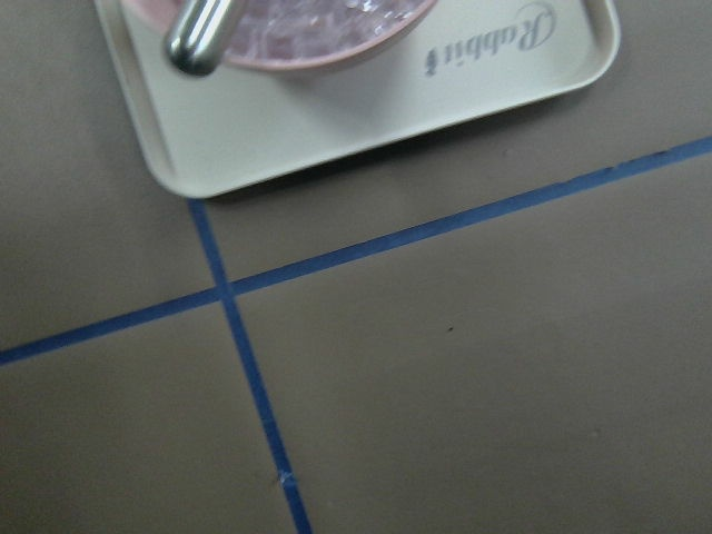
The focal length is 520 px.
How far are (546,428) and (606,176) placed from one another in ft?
0.553

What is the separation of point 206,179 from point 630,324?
29.2 cm

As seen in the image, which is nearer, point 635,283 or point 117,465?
point 635,283

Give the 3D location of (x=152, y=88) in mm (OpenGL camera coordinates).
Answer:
(-135, 121, -343)

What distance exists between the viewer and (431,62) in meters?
0.332

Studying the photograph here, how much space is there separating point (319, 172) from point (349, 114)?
4.2cm

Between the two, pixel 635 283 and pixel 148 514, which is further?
pixel 148 514

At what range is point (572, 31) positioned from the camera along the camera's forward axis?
32.5 cm

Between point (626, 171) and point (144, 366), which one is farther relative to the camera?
point (144, 366)

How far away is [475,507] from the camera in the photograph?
1.133 feet

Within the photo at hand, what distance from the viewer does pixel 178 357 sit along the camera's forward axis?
35.4 centimetres

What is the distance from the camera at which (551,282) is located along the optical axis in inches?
13.23

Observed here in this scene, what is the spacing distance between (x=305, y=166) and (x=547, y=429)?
23.4 cm

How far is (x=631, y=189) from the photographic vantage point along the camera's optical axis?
331 millimetres

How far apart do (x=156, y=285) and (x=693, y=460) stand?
37.4 centimetres

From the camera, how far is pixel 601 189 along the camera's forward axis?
13.06 inches

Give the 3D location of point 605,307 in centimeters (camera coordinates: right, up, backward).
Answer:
(16.1, -2.4, -33.5)

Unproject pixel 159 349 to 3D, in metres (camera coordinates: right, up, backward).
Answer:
(-0.135, -0.055, -0.354)

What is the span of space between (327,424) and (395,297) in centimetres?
9.7

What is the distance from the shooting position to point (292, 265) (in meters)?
0.346

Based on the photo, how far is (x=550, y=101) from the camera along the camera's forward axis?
331mm
